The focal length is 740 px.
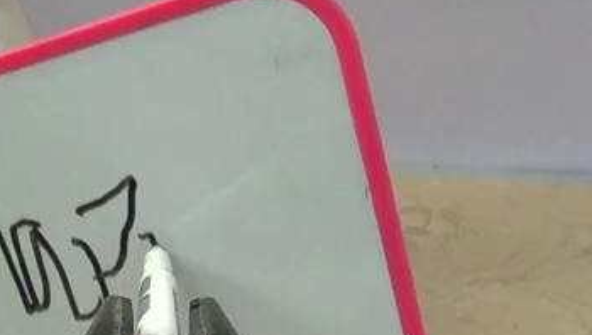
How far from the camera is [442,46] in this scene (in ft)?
1.936

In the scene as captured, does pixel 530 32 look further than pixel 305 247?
Yes

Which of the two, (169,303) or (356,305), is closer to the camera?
(169,303)

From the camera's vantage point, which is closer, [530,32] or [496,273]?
[496,273]

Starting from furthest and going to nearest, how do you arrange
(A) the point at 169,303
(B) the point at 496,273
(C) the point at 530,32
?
(C) the point at 530,32, (B) the point at 496,273, (A) the point at 169,303

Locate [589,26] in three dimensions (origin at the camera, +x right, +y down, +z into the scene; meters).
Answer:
(0.191, -0.092, 0.537)

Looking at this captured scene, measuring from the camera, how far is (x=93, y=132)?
0.213 meters

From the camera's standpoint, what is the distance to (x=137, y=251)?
222 mm

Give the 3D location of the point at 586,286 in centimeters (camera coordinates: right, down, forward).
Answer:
(17.2, 7.3, 47.1)

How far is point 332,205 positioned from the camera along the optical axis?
0.210 metres

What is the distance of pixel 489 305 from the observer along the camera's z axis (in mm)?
474

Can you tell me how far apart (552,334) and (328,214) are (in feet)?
0.931

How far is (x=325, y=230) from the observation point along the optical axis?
0.699 feet

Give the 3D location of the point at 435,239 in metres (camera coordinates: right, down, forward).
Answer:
(0.096, 0.052, 0.539)

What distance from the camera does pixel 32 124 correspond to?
0.215 m

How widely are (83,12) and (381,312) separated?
60.5 cm

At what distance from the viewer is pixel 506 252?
512 millimetres

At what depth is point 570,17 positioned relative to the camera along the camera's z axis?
53.8cm

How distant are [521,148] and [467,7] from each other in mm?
118

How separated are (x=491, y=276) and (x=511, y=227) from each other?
0.052 metres

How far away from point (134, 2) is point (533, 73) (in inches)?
14.11

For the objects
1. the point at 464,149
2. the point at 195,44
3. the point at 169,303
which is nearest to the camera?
the point at 169,303
